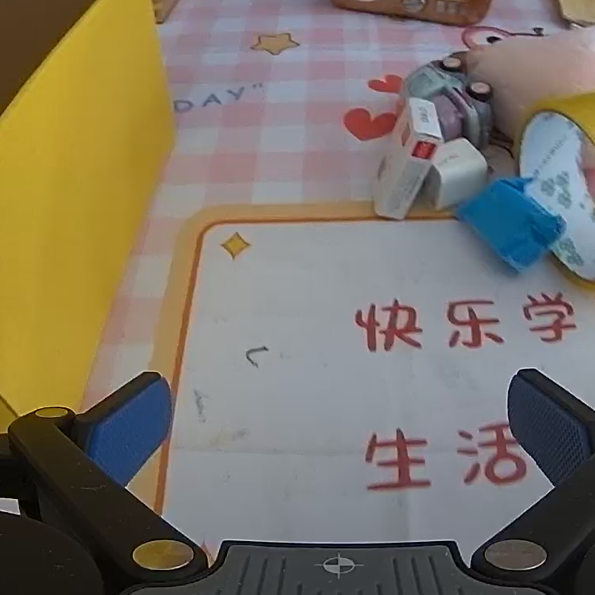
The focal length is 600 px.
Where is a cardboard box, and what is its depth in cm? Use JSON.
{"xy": [409, 152], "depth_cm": 27.6}
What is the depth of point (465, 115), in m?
0.316
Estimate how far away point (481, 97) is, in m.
0.317
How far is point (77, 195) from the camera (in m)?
0.227
